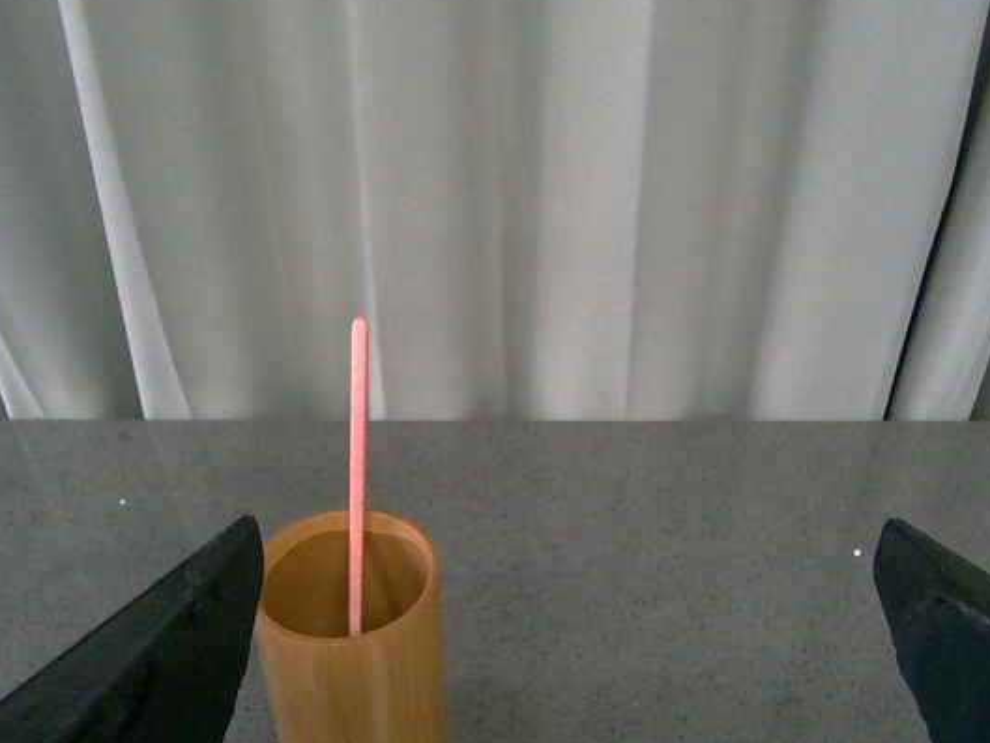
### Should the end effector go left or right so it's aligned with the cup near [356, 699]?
left

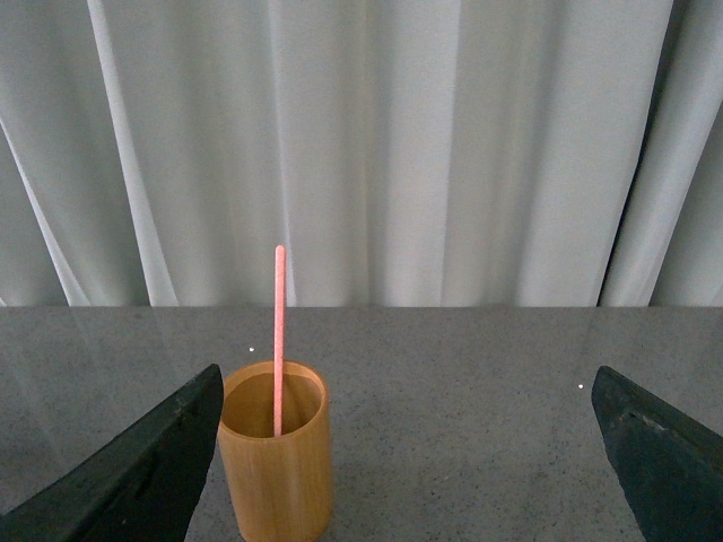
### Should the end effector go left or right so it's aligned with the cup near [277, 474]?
left

